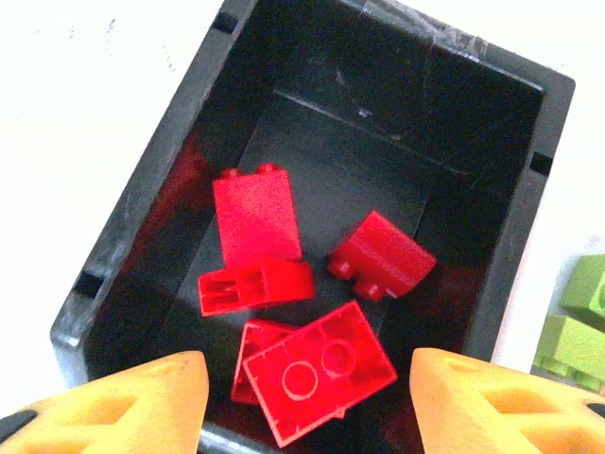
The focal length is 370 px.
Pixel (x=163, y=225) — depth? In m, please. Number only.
0.121
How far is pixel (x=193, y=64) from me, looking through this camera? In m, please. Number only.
0.113
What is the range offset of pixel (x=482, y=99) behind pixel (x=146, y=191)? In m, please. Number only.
0.032
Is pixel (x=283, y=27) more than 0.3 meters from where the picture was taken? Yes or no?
no
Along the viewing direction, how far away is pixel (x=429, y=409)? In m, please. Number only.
0.082
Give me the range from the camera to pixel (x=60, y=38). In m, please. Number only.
0.192
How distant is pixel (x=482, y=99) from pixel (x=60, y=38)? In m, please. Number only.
0.209
